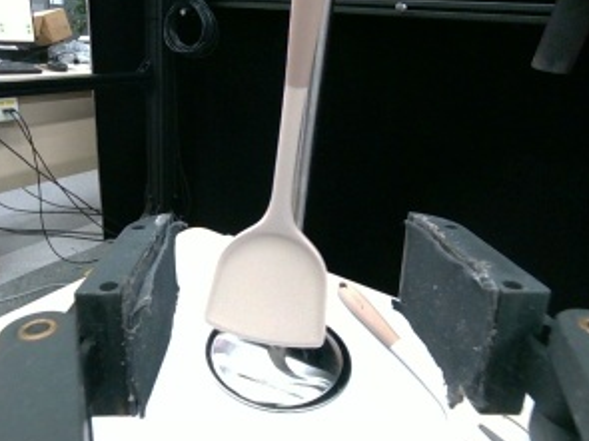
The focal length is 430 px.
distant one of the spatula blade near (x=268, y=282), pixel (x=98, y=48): Pixel (x=98, y=48).
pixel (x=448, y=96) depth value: 1006 millimetres.
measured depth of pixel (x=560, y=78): 901 millimetres.
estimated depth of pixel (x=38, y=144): 1531 millimetres.
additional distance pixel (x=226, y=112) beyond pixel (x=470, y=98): 360 millimetres.
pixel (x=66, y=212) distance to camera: 2011 millimetres.
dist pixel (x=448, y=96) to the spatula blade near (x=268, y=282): 832 millimetres.
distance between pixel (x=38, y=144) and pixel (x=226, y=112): 768 millimetres.
